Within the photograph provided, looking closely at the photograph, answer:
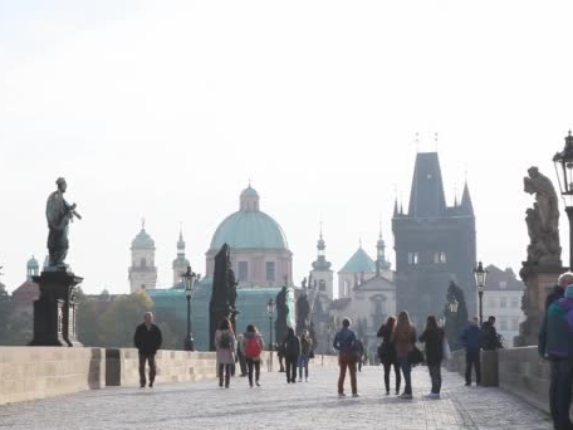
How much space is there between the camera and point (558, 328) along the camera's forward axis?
1379 centimetres

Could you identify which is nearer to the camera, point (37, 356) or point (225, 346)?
point (37, 356)

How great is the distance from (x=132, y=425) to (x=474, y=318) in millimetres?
14310

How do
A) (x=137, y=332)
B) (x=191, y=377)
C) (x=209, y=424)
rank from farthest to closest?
(x=191, y=377) → (x=137, y=332) → (x=209, y=424)

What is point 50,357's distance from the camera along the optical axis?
22.6 meters

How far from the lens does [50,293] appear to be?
85.6ft

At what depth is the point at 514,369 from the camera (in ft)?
76.2

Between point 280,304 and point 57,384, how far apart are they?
121 ft

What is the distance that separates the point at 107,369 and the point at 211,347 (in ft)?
63.0

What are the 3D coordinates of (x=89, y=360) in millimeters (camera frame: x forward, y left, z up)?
(26057, 3548, -2619)

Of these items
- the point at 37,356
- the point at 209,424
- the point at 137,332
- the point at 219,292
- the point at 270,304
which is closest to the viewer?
the point at 209,424

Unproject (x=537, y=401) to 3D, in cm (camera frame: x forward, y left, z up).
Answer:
(1912, -333, -248)

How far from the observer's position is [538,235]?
28716 millimetres

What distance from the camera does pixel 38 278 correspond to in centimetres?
2605

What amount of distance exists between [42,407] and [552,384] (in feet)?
25.1

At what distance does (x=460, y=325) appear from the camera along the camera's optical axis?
6132cm

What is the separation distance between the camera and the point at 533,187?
29.2 metres

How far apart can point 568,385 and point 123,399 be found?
9.36m

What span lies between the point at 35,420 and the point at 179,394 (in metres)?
8.21

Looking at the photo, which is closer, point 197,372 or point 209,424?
point 209,424

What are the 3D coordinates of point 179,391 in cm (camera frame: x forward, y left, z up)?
(2569, 191, -314)

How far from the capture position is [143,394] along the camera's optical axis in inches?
938

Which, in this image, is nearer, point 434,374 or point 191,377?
point 434,374
